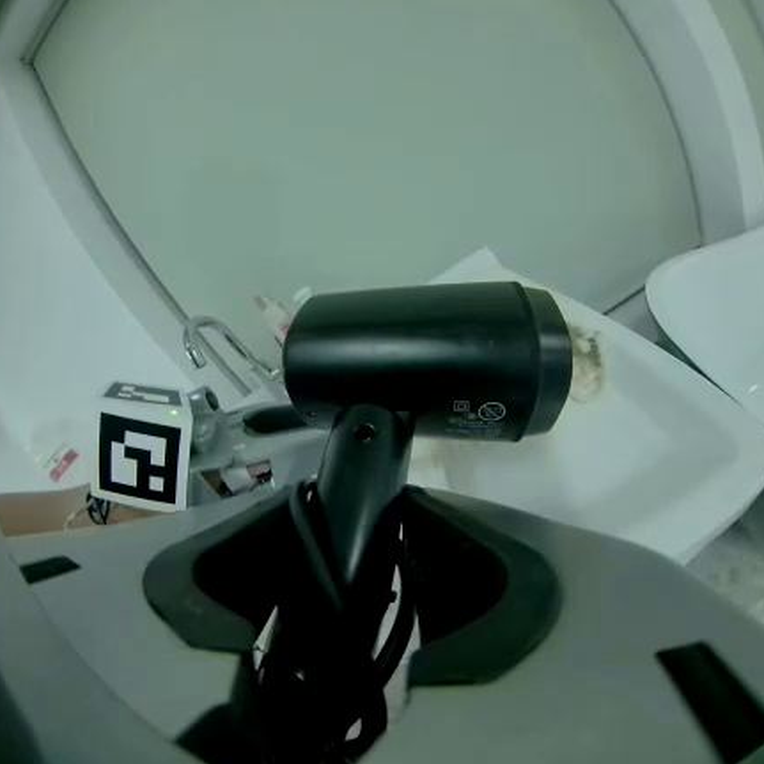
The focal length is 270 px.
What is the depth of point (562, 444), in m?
0.16
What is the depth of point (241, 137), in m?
0.51
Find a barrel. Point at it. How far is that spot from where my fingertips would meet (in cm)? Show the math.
Where the fingertips would meet: pixel (331, 478), depth ≈ 10.7 cm
Barrel: pixel (426, 358), depth ≈ 10.2 cm
Forward = object depth - fingertip depth = 10.2 - 10.7 = -0.5 cm
Right of the fingertips ≈ 3.7 cm
Down from the fingertips ≈ -5.0 cm
Distance = √(forward² + right² + down²) = √((-0.5)² + 3.7² + (-5.0)²) = 6.2 cm
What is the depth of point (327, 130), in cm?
49.7
